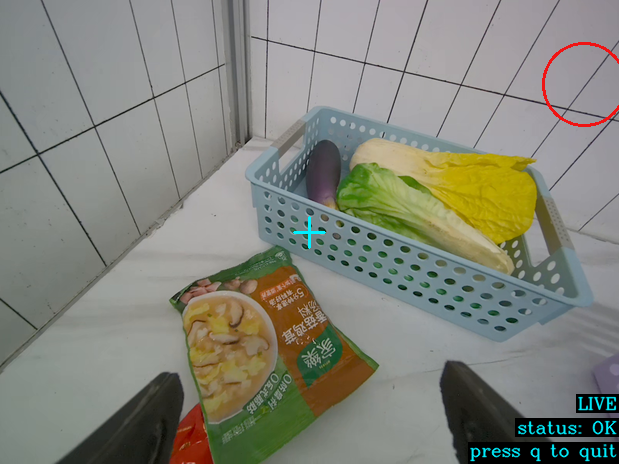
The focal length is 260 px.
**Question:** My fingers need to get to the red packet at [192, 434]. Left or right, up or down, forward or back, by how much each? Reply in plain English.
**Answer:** Seen from the gripper's frame, the fingertips reach the red packet at [192, 434] by moving 2.6 inches left, 3.5 inches down and 1.2 inches forward.

